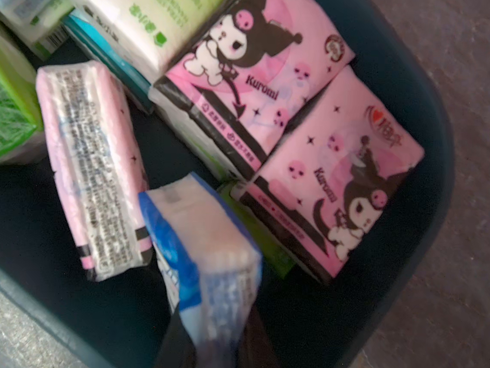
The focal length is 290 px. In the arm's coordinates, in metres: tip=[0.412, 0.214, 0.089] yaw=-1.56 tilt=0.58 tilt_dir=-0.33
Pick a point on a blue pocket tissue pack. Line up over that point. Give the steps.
Blue pocket tissue pack: at (199, 256)
Where the gripper would land: (215, 316)
Offset right in the image ≈ -0.010 m
Offset up in the image ≈ 0.024 m
Image right, in the arm's axes = (cos(yaw), sin(yaw)) = (cos(-1.56), sin(-1.56)) = (0.011, -1.000)
Image up, in the arm's axes = (-sin(yaw), cos(yaw)) = (1.000, 0.011)
Move = offset right × image right + offset up × image up = -0.010 × (0.011, -1.000) + 0.024 × (1.000, 0.011) = (0.024, 0.010) m
New position = tip + move = (0.412, 0.214) + (0.024, 0.010) = (0.436, 0.224) m
Distance to move = √(0.024² + 0.010²) = 0.026 m
Already lined up (within 0.02 m)? 0.026 ≥ 0.02, so no
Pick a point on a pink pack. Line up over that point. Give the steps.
Pink pack: at (92, 167)
Where the gripper would land: (215, 316)
Offset right in the image ≈ -0.043 m
Offset up in the image ≈ 0.045 m
Image right, in the arm's axes = (cos(yaw), sin(yaw)) = (cos(-1.56), sin(-1.56)) = (0.011, -1.000)
Image up, in the arm's axes = (-sin(yaw), cos(yaw)) = (1.000, 0.011)
Move = offset right × image right + offset up × image up = -0.043 × (0.011, -1.000) + 0.045 × (1.000, 0.011) = (0.045, 0.043) m
New position = tip + move = (0.412, 0.214) + (0.045, 0.043) = (0.457, 0.257) m
Distance to move = √(0.045² + 0.043²) = 0.062 m
Already lined up (within 0.02 m)? 0.062 ≥ 0.02, so no
